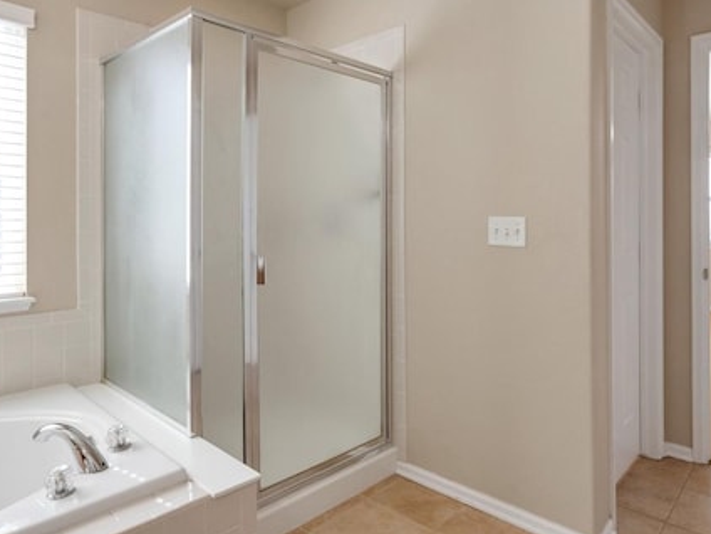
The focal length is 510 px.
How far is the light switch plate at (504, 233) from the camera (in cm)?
211.3
